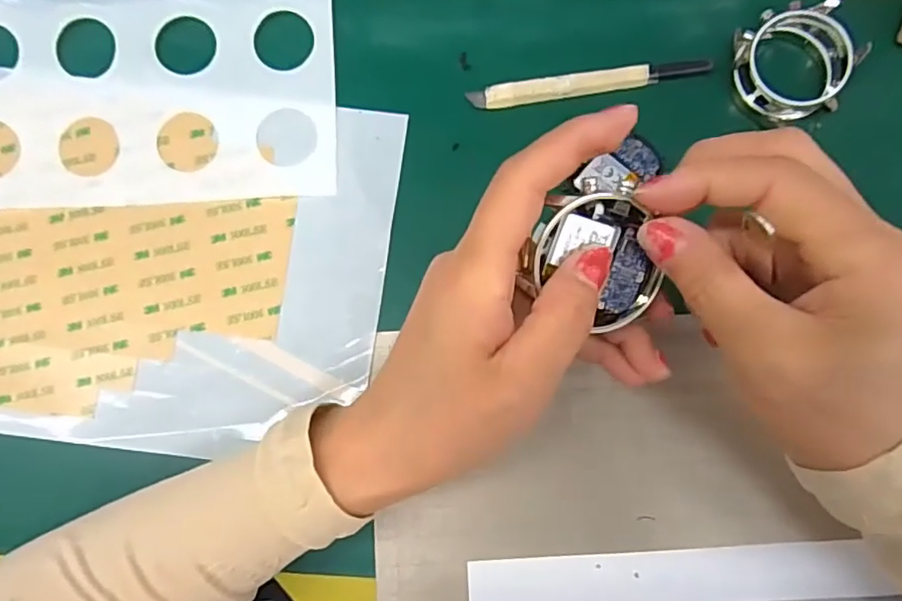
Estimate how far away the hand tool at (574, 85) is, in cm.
27.1
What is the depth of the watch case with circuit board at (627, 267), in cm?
18.8
